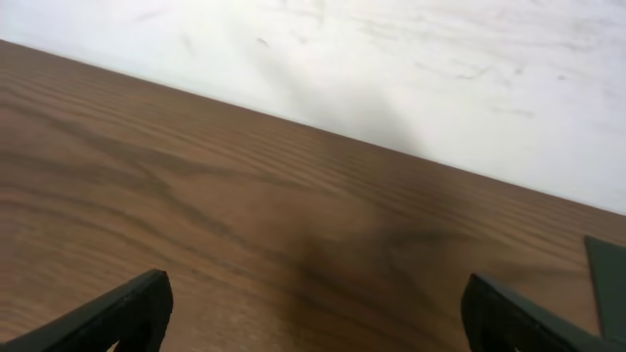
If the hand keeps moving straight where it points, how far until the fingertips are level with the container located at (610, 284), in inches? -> 4.2 in.
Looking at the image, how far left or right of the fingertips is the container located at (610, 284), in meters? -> 0.222 m right.
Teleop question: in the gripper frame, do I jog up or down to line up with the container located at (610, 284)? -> Down.
